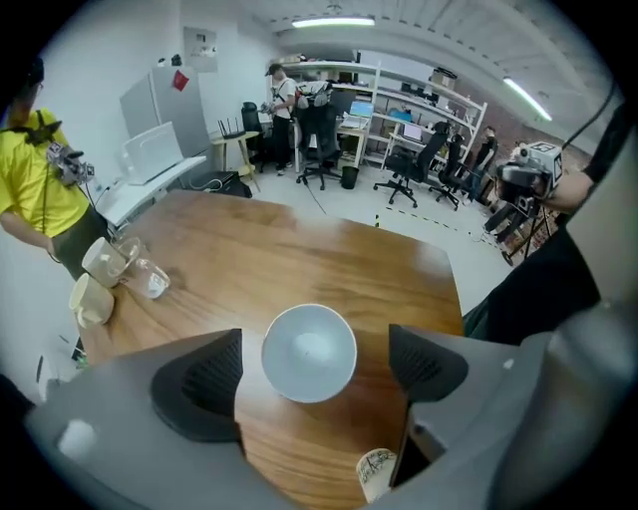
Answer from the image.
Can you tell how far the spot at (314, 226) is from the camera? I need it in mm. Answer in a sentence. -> The z-distance from the camera to the spot at (314, 226) is 341 mm.
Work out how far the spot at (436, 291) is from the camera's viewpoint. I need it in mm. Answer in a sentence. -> The camera is separated from the spot at (436, 291) by 248 mm.
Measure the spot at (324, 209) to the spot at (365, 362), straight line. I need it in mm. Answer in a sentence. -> distance from the spot at (324, 209) to the spot at (365, 362) is roughly 1599 mm
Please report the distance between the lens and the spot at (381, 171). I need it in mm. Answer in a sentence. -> The camera is separated from the spot at (381, 171) by 2434 mm.
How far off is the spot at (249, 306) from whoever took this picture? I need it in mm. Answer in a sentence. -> As far as I can tell, the spot at (249, 306) is 218 mm from the camera.
